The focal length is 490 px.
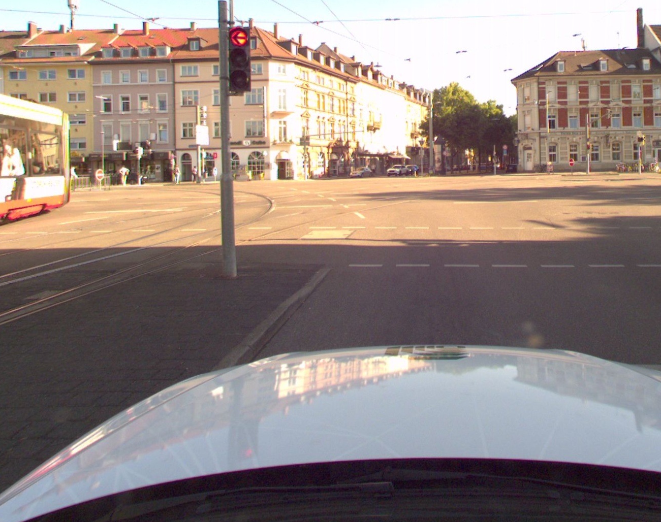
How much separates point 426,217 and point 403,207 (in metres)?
2.68

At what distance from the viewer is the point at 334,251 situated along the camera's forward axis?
8.29 meters

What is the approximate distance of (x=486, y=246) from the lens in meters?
8.31

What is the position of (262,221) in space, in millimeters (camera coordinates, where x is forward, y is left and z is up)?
(12805, 1591, 1012)

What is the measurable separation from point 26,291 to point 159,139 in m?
59.2

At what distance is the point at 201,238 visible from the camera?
33.6ft

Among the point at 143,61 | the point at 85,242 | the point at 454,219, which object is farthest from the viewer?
the point at 143,61

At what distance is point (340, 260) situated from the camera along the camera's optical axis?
7.59 m

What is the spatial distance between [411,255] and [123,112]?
61969 millimetres

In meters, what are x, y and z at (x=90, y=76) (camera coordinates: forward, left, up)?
(61.33, 28.07, 21.79)

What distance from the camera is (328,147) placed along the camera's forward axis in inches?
2656

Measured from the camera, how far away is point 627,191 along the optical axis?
18.7 metres

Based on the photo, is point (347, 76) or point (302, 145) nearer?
point (302, 145)

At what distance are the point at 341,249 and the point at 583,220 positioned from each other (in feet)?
20.7

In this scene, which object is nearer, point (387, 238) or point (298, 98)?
point (387, 238)

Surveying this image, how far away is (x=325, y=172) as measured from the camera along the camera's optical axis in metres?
67.5

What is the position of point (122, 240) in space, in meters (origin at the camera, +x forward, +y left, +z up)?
(10.68, 3.98, 0.49)

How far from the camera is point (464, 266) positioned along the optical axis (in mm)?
6906

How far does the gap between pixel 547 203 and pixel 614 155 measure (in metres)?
49.8

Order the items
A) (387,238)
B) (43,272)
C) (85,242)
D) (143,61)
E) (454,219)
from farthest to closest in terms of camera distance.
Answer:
1. (143,61)
2. (454,219)
3. (85,242)
4. (387,238)
5. (43,272)

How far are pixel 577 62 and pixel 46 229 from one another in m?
57.3

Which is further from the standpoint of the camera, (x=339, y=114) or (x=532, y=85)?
(x=339, y=114)

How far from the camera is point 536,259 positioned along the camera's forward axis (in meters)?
7.15
